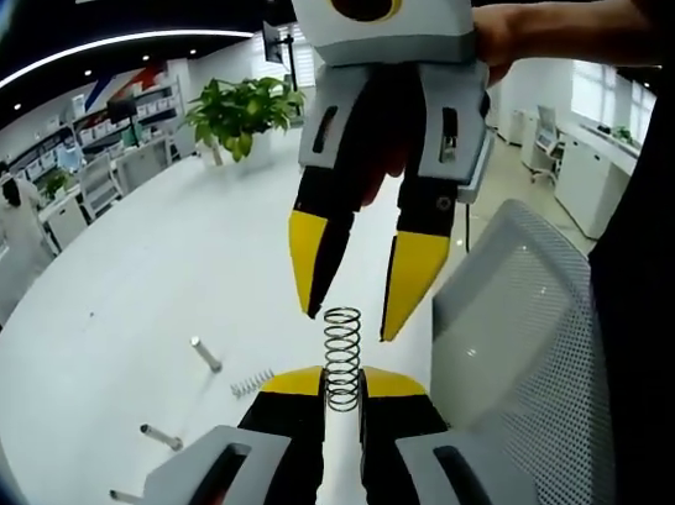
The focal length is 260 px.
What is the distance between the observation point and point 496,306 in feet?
0.781

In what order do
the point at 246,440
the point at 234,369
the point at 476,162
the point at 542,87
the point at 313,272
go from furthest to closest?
the point at 542,87, the point at 234,369, the point at 313,272, the point at 476,162, the point at 246,440

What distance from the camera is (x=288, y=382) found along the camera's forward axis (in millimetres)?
90

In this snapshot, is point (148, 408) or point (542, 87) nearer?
point (148, 408)

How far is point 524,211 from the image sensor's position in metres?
0.205

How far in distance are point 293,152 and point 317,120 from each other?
2.904ft

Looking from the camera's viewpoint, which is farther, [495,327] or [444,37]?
[495,327]

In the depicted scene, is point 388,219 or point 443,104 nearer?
point 443,104

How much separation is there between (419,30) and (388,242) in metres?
0.371

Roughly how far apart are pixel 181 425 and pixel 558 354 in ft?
1.260

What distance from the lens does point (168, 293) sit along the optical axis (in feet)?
1.231

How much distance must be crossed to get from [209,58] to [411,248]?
760.5cm

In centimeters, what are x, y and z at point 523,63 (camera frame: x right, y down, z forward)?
(298.4, -307.9, 257.0)

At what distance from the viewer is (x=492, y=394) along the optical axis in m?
0.210

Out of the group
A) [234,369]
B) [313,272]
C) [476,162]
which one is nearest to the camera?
[476,162]

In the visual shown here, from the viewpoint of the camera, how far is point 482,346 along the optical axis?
24.2 cm

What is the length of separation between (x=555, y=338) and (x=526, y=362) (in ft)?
0.137

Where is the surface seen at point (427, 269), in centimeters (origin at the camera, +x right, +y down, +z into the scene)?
(3.3, 0.6, 9.2)

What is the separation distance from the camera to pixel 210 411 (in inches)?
8.73

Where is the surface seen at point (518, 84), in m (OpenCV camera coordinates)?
(2.941, -2.765, 2.844)

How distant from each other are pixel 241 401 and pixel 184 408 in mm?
75

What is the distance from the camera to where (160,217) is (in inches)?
24.47

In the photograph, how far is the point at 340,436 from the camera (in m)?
0.202
